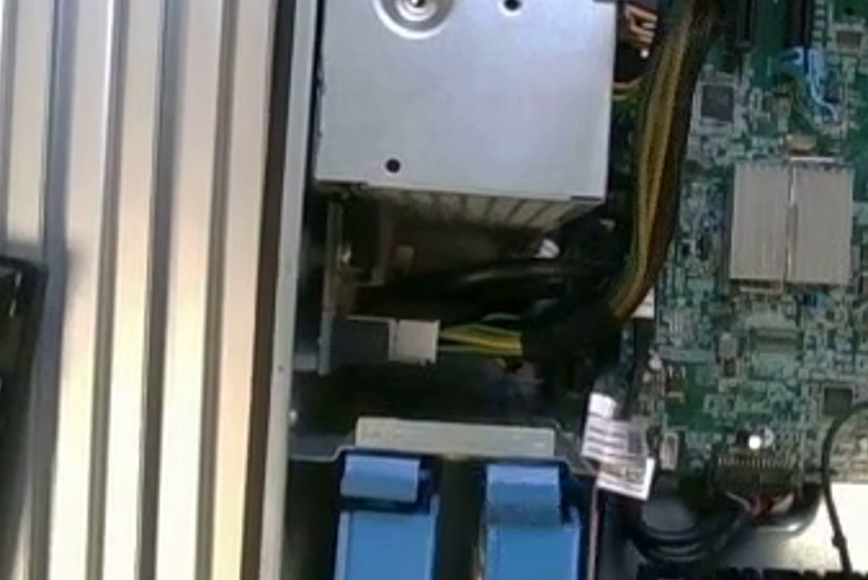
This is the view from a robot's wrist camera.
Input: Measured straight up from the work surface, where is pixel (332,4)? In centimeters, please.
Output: 16.5
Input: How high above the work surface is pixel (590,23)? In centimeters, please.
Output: 16.3
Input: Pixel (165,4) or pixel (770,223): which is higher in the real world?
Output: pixel (770,223)
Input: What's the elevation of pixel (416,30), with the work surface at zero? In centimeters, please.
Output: 16.4
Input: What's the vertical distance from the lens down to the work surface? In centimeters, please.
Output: 37.8
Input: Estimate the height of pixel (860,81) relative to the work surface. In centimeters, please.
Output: 1.8
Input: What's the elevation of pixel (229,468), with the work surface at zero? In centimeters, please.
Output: 0.0
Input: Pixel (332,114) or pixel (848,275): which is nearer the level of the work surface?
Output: pixel (848,275)
